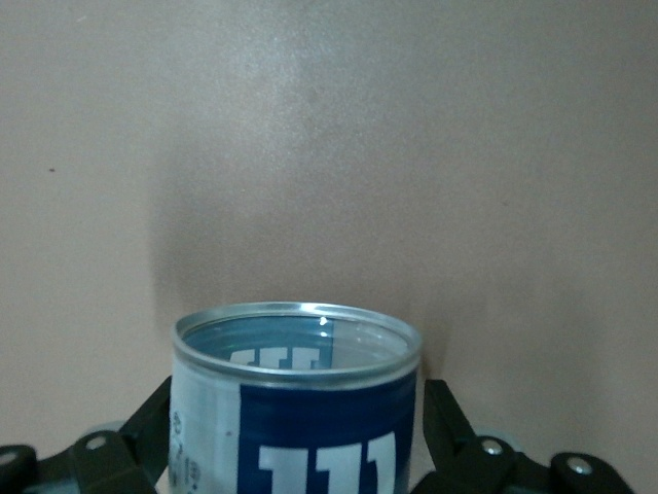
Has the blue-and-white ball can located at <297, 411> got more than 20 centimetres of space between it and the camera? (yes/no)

no

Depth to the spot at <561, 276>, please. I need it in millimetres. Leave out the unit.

151

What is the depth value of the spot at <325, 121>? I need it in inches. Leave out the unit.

6.1

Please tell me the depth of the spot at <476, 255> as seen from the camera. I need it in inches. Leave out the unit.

6.0

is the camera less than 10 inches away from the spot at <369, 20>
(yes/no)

yes

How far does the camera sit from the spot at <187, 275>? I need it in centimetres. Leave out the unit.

16.3

